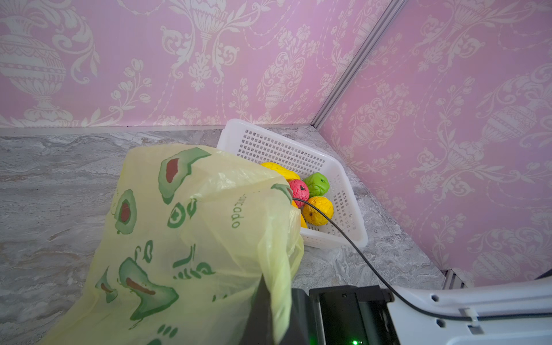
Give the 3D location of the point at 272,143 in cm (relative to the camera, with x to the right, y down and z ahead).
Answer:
(-0.4, -6.5, 52.1)

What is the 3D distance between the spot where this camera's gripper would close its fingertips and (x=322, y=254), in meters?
0.424

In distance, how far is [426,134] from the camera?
2.174 ft

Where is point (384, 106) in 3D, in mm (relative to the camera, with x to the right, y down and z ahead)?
(425, -227, 744)

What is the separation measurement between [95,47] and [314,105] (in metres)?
0.731

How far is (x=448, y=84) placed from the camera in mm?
606

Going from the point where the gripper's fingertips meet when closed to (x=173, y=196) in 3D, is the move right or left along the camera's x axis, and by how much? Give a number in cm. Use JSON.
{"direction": "left", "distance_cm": 6.6}

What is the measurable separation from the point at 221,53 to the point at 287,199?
0.486 m

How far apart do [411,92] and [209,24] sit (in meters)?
0.673

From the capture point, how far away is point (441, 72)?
0.613 metres

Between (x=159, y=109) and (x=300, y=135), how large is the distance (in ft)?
1.672

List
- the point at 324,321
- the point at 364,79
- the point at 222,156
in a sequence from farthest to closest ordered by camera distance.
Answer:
the point at 364,79 > the point at 324,321 > the point at 222,156

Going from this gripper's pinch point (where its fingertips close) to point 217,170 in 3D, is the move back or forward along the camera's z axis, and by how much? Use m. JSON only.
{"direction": "forward", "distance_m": 0.034}

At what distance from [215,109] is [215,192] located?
52.6 centimetres

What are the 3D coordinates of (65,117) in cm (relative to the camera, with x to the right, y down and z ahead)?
(-43.6, -10.1, 40.5)

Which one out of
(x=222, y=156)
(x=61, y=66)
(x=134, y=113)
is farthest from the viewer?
(x=134, y=113)

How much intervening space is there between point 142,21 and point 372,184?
0.865m

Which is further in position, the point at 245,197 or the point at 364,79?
the point at 364,79

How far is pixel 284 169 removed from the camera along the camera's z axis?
542mm

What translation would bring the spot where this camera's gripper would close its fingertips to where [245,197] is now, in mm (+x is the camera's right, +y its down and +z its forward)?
(-16, -35, 22)

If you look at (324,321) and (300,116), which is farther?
(300,116)

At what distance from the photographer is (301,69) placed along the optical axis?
664mm

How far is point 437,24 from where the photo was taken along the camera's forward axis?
60.2cm

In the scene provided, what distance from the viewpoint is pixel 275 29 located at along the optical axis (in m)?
0.514

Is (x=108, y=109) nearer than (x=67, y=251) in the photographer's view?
No

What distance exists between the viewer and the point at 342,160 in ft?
2.700

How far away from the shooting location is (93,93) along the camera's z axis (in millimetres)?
401
